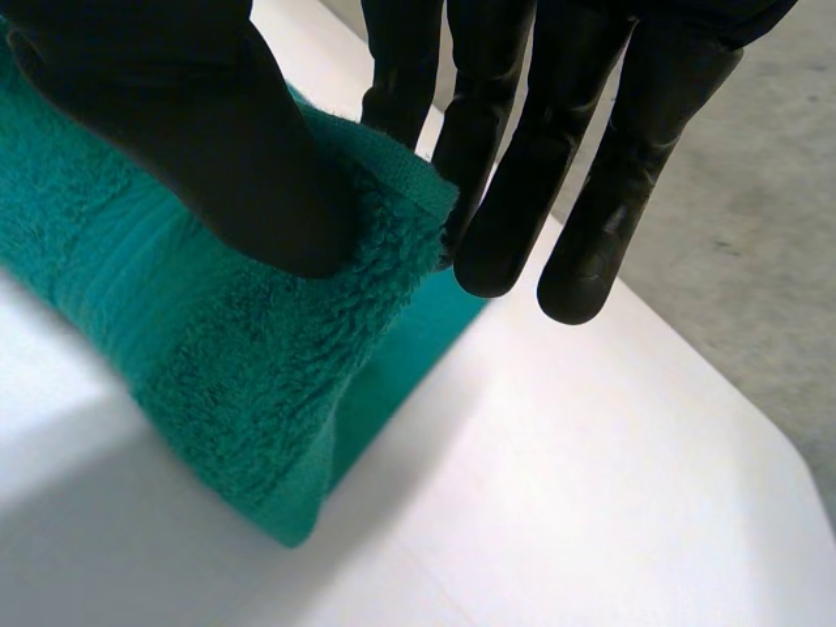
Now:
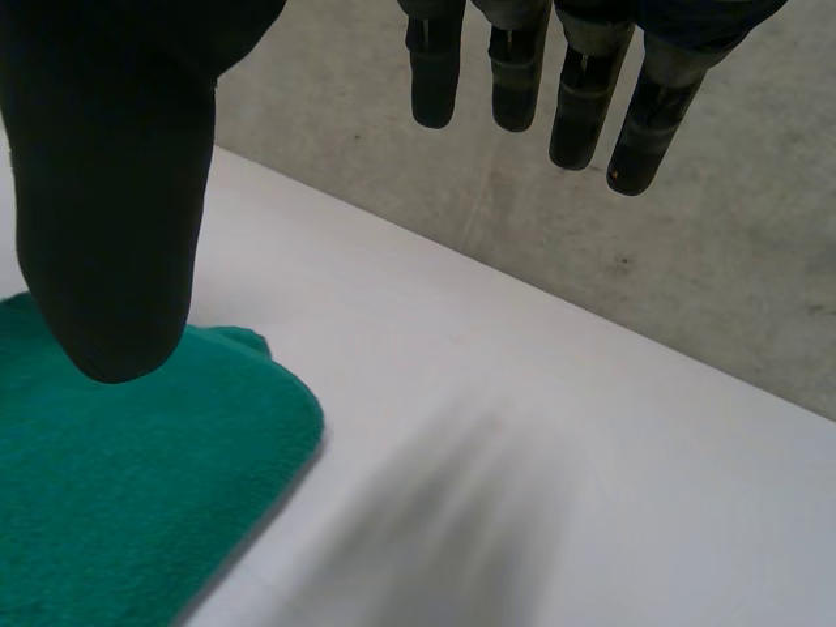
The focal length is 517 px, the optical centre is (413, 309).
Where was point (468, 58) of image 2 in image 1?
out of view
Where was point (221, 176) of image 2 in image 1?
out of view
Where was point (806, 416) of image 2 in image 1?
[676, 337]
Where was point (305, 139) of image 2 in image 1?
out of view
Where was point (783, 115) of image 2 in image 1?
[770, 42]
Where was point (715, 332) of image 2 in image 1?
[629, 243]
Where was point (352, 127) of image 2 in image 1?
out of view
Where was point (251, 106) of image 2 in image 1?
out of view
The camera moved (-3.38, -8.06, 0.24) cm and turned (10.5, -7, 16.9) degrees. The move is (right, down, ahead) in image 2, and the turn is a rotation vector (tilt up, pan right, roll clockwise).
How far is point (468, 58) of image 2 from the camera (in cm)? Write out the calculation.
Match in image 1: out of view, so can't triangulate
Estimated depth ~ 65.6 cm
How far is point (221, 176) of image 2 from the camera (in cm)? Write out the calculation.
Match in image 1: out of view, so can't triangulate
Estimated depth ~ 77.5 cm
